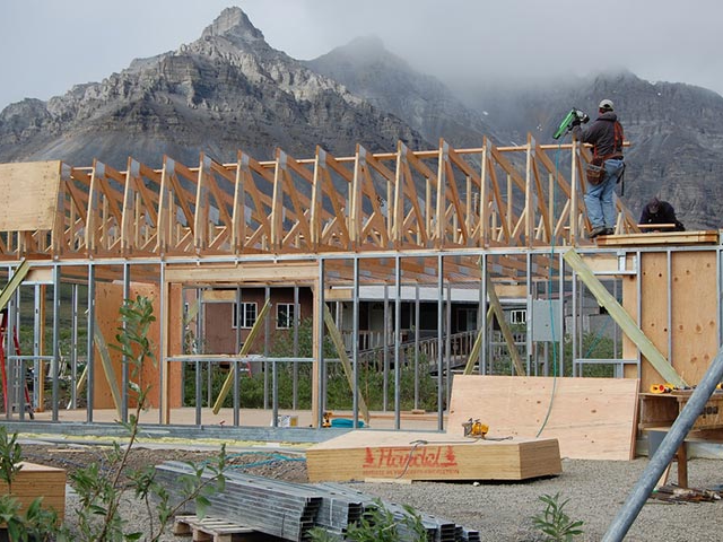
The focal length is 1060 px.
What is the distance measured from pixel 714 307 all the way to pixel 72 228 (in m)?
10.9

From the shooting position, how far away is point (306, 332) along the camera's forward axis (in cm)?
2544

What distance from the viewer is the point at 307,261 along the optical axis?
1685 centimetres

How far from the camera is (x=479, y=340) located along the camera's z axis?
16770 mm

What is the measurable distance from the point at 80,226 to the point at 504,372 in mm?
9808

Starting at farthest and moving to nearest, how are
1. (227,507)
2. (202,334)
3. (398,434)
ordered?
(202,334) > (398,434) > (227,507)

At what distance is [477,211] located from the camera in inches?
963

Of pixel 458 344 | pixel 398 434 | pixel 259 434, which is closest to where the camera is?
pixel 398 434

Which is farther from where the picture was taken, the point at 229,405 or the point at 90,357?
the point at 229,405

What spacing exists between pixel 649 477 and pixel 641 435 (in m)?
9.36

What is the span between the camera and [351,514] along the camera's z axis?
7500mm

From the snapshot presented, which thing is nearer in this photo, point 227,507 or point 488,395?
point 227,507

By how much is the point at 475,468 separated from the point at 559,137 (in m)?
5.88

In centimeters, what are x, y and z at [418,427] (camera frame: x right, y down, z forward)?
(92, 253, 1721)

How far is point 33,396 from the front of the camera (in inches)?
864

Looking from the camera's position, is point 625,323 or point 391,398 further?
point 391,398

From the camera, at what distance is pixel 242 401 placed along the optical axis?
24.3 meters

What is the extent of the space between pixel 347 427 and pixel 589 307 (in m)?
23.9

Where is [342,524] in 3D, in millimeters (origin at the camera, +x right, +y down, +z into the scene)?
(-130, 1769, 7409)

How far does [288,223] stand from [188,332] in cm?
2542

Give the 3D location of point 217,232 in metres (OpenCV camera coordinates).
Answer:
(-3.02, -0.82, 22.27)

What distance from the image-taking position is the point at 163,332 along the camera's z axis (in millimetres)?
16953

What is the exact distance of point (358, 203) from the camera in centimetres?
1661
